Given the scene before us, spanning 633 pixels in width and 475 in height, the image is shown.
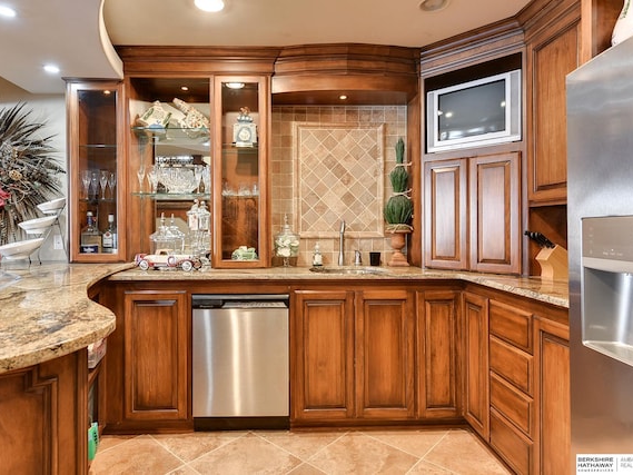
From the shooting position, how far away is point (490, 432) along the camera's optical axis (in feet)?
6.61

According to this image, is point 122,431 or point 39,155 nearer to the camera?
point 122,431

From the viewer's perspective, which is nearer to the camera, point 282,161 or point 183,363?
point 183,363

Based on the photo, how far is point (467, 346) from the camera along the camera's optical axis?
222cm

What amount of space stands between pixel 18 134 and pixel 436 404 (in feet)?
11.7

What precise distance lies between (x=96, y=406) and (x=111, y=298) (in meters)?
0.65

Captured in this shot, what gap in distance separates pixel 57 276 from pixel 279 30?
1.94 metres

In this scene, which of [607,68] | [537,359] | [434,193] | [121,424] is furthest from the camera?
[434,193]

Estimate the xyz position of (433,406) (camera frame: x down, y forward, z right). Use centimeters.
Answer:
(105, 226, 72)

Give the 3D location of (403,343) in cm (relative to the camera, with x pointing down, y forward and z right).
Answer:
(66, 225, 54)

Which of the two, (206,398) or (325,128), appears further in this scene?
(325,128)

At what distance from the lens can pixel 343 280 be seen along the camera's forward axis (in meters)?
2.22

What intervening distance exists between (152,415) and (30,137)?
7.58 feet

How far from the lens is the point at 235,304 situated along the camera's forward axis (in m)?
2.20

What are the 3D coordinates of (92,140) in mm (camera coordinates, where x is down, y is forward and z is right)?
(-699, 2505, -1617)

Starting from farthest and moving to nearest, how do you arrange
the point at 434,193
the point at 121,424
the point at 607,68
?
the point at 434,193, the point at 121,424, the point at 607,68

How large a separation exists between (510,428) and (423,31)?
237 centimetres

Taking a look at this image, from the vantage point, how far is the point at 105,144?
252 cm

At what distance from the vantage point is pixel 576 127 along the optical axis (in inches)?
49.8

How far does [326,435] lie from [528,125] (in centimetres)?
224

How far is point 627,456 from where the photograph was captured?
1.11 m

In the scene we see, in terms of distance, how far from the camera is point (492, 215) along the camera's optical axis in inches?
91.3

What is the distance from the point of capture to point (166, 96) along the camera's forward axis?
277 cm
